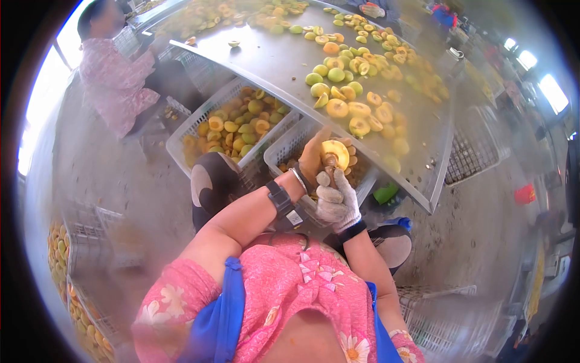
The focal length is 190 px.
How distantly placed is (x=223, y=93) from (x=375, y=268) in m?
0.872

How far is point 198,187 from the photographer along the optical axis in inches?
16.02

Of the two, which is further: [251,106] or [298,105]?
[251,106]

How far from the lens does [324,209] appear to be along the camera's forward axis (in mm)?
373

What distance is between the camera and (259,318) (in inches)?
5.60

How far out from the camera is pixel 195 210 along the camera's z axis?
1.350 ft

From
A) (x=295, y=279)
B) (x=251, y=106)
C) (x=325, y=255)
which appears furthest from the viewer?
(x=251, y=106)

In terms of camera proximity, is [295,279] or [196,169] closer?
[295,279]

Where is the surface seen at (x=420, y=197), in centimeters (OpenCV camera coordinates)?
(33.3, 4.7, 42.8)

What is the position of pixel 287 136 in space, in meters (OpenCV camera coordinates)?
(-0.042, -0.162, 0.674)

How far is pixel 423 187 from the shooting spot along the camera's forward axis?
503 mm

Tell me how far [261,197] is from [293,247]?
0.118m

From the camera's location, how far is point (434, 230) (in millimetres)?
877

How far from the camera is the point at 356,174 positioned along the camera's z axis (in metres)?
0.842

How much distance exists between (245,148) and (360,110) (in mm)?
447

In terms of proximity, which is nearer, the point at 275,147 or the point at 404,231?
the point at 404,231

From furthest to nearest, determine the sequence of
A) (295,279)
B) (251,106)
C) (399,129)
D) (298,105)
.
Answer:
(251,106)
(399,129)
(298,105)
(295,279)

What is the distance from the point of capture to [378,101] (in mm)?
570

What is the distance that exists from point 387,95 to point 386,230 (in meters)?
0.526

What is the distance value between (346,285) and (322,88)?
0.545m

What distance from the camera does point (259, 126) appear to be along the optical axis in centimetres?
72.7

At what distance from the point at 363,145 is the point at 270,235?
0.320m

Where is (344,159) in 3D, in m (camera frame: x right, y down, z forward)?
(0.095, -0.044, 0.381)
